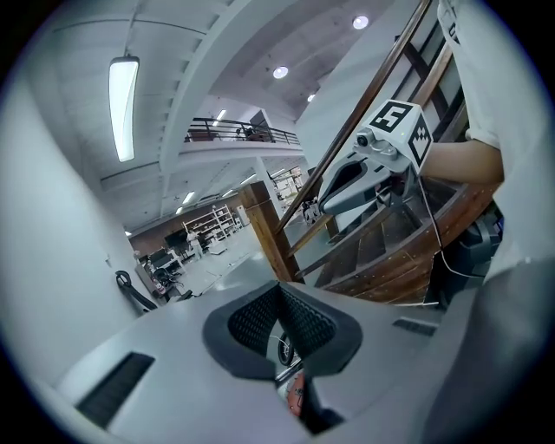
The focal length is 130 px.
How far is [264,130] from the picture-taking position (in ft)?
14.863

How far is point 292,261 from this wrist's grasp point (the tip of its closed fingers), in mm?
976

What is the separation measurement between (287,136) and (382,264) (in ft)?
20.692

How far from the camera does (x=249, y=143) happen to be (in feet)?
10.953

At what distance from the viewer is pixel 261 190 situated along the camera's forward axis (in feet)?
2.977

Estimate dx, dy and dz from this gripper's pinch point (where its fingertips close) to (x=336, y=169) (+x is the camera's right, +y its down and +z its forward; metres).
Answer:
(0.088, -0.132, 0.085)

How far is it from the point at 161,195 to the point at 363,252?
15.134ft

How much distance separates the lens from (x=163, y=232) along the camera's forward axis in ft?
15.510

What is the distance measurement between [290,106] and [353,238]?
24.107ft

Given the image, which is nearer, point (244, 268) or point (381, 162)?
point (381, 162)

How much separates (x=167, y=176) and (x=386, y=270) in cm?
355.2

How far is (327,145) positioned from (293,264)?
5.621 ft

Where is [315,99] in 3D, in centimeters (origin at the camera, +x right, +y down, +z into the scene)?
(55.3, -176.0, 150.1)

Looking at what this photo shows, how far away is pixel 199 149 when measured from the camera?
2.251 metres

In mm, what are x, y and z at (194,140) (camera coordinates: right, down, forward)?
(-1946, -1827, 2494)

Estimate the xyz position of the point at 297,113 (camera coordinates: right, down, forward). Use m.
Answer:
(1.092, -5.718, 5.967)

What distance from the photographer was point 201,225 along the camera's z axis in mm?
5437

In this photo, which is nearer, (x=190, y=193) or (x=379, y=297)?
(x=379, y=297)

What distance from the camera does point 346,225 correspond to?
2019 mm

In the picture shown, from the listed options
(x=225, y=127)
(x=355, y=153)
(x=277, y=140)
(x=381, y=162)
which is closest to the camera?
(x=381, y=162)

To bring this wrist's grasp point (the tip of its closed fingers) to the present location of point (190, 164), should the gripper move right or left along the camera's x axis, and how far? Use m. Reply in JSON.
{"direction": "left", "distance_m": 1.721}

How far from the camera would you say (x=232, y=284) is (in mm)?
2127

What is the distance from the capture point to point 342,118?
1.417 metres

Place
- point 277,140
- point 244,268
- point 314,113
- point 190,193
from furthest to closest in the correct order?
1. point 277,140
2. point 190,193
3. point 244,268
4. point 314,113

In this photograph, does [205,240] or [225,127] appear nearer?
[225,127]

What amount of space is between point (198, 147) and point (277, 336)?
3232mm

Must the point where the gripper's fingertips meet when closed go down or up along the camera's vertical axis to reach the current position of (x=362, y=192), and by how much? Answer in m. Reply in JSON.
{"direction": "up", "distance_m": 0.087}
